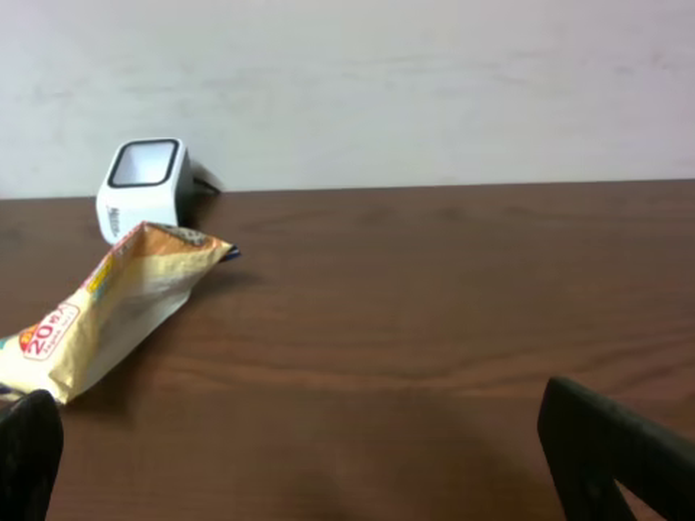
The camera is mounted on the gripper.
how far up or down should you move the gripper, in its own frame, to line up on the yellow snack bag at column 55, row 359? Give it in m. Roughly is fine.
0.10 down
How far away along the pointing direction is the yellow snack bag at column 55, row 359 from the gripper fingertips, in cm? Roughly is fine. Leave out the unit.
15
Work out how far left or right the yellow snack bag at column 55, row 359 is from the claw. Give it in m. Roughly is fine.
0.14 to the left
